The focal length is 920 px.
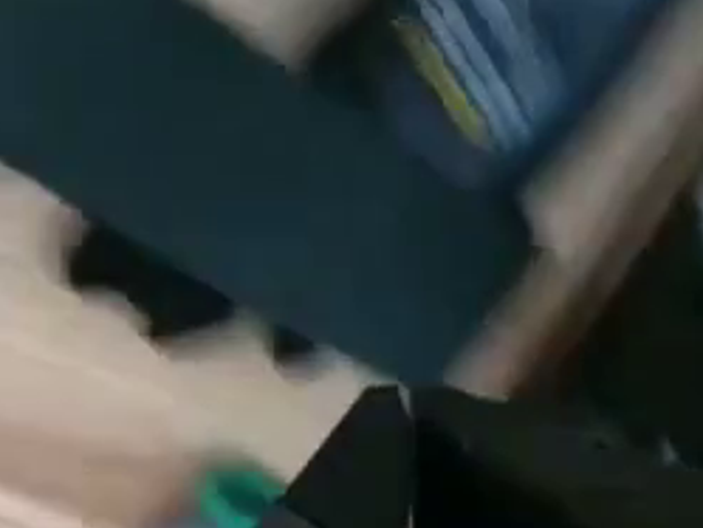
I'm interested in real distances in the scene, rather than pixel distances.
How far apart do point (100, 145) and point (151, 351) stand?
0.063 metres

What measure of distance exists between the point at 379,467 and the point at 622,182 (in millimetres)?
198

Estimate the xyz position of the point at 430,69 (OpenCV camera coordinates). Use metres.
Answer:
(0.019, -0.048, 0.230)

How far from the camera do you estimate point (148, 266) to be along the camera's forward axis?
24.1 cm

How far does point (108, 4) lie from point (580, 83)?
12.0 centimetres

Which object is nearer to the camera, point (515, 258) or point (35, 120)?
point (35, 120)

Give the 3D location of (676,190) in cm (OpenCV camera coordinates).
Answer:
(9.2, -2.1, 26.4)

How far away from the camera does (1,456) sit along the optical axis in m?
0.260

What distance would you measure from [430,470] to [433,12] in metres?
0.156

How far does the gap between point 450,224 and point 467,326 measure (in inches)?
1.23

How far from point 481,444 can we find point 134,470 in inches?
8.09

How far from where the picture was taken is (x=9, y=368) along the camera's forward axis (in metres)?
0.251

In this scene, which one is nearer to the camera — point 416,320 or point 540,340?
point 416,320

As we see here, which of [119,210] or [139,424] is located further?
[139,424]

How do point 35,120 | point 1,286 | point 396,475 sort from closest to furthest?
point 396,475
point 35,120
point 1,286

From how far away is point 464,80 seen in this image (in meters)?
0.232

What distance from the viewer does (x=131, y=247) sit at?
23.7 centimetres

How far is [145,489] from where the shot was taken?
10.70 inches

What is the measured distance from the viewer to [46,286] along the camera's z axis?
0.803 feet

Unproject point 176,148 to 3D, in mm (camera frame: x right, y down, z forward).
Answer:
(-44, -29, 228)

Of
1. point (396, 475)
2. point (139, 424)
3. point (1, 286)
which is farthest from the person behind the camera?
point (139, 424)

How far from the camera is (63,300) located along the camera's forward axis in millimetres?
247

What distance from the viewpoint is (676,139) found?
260 mm
